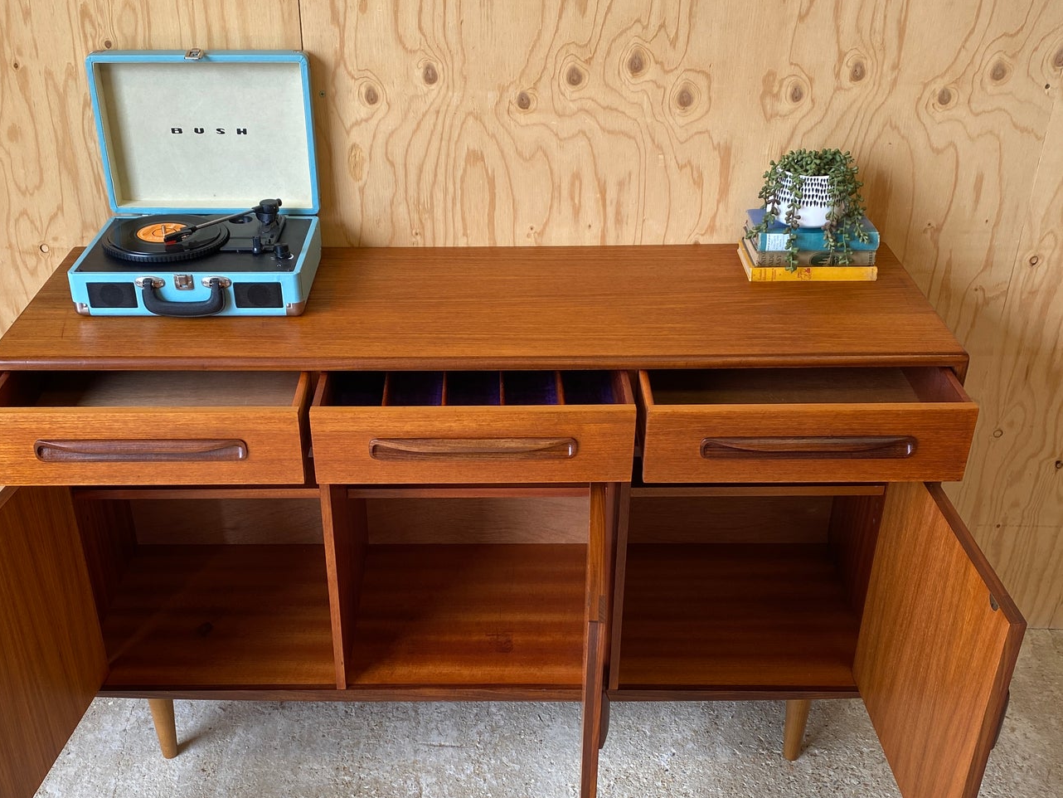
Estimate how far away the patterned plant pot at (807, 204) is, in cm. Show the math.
Opposite edges: (775, 207), (832, 206)
Physical size ≈ 8.3 cm
Size in pixels = √((832 - 775)² + (207 - 206)²) = 57 px
Focal length ≈ 1110 px
Depth = focal length · physical size / size in pixels = 1110 · 8.3 / 57 = 161.6 cm
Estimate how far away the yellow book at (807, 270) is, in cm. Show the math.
Opposite edges: (737, 254), (875, 280)
Physical size ≈ 20.8 cm
Size in pixels = √((875 - 737)² + (280 - 254)²) = 140 px
Depth = focal length · physical size / size in pixels = 1110 · 20.8 / 140 = 164.9 cm
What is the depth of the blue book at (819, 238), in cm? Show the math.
Opposite edges: (743, 238), (878, 234)
Physical size ≈ 20.0 cm
Size in pixels = √((878 - 743)² + (238 - 234)²) = 135 px
Depth = focal length · physical size / size in pixels = 1110 · 20.0 / 135 = 164.4 cm
